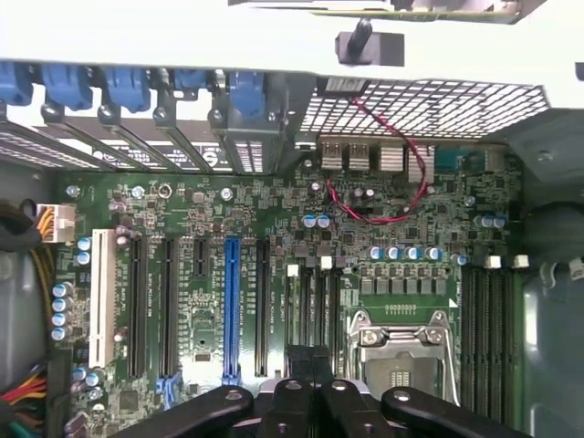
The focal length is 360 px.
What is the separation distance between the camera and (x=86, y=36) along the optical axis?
9.2 cm

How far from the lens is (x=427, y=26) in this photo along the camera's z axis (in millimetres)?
99

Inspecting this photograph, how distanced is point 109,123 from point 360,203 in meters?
0.163

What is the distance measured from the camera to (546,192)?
238 millimetres

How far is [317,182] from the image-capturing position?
0.778 feet

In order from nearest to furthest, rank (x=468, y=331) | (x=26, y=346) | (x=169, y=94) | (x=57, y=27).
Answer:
(x=57, y=27) → (x=169, y=94) → (x=26, y=346) → (x=468, y=331)

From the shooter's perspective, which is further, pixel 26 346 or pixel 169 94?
pixel 26 346

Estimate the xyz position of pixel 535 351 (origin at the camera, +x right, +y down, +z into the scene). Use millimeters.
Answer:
(172, 91, 251)

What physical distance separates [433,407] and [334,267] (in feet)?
0.493

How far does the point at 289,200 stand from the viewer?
0.248 m

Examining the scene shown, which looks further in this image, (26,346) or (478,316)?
(478,316)

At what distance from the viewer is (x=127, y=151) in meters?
0.185

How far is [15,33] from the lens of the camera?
0.091 meters

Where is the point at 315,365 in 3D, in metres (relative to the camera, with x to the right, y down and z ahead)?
(0.008, 0.048, 0.120)

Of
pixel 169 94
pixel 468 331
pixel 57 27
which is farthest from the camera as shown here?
pixel 468 331

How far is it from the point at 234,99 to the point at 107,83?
0.156 ft

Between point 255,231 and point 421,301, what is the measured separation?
127 mm

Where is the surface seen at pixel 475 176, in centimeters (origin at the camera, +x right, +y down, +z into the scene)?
(13.3, -3.4, 25.8)

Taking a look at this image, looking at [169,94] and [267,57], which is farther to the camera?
[169,94]

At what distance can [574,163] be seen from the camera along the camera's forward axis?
0.180 meters

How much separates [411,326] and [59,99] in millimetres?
237

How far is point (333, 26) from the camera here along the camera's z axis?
0.321 ft

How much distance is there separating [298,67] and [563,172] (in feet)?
0.565
